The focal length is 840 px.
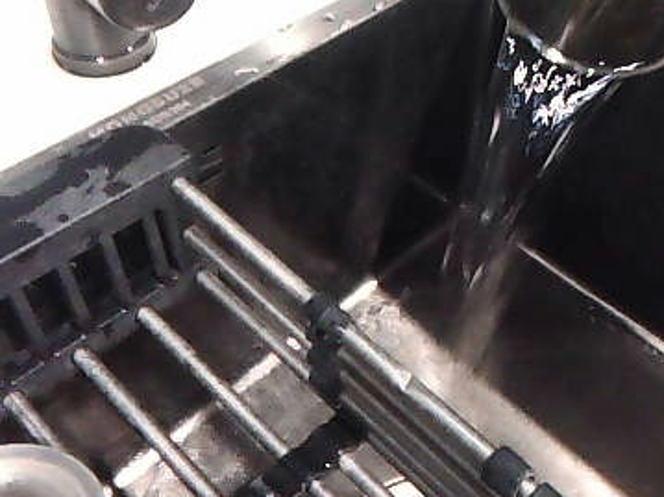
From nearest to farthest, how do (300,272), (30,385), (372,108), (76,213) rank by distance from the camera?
1. (76,213)
2. (30,385)
3. (372,108)
4. (300,272)

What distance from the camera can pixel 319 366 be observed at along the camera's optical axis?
13.72 inches

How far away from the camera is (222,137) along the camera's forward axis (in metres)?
0.41

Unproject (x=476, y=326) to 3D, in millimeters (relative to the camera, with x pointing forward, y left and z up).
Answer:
(553, -96, -52)

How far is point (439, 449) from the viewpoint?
1.002ft

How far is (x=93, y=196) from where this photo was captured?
0.35 meters

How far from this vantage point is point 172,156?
365 millimetres

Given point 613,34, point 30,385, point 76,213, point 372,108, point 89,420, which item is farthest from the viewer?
point 372,108

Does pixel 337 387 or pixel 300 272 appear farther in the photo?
pixel 300 272

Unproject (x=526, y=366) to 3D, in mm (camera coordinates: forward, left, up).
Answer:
(533, -125, -77)

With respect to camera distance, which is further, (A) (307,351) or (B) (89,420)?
(B) (89,420)

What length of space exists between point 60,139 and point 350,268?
0.22 metres

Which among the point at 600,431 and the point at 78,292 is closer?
the point at 78,292

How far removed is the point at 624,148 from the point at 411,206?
5.83 inches

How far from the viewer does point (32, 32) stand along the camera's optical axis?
0.43 m

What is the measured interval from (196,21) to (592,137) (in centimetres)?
23.6

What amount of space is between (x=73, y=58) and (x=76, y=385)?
0.15 meters

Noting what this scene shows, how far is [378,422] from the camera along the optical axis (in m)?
0.34

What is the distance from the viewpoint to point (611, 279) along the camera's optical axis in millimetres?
541

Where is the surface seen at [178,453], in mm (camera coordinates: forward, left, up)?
(356, 62, -83)

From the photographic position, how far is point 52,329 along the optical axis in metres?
0.38

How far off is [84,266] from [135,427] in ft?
0.23

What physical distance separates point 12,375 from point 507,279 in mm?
326
